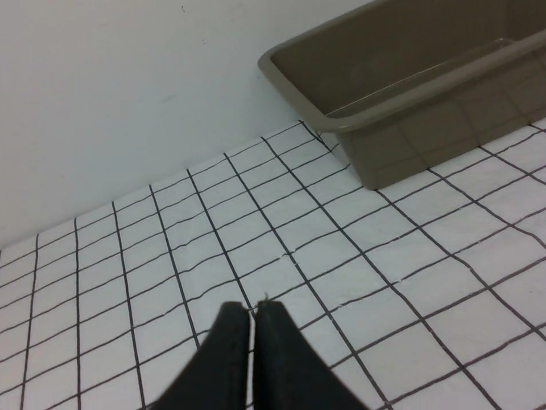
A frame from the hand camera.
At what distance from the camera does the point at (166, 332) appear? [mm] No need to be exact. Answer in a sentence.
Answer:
Along the camera's viewing axis, the point at (166, 332) is 407 mm out.
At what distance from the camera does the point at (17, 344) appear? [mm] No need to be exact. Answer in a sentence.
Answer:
The distance from the camera to the point at (17, 344) is 451 mm.
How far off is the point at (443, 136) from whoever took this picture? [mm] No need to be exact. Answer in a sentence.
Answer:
The distance from the camera to the point at (443, 136) is 444 mm.
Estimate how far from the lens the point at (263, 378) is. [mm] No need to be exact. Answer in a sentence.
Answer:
Relative to the camera, the point at (263, 378) sits at a depth of 94 mm.
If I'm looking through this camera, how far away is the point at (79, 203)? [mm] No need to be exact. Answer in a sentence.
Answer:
From the lens, the point at (79, 203) is about 601 mm away.
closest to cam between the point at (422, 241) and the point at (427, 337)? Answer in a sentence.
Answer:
Comparing how far the point at (422, 241) and the point at (427, 337) are from the camera, the nearer is the point at (427, 337).
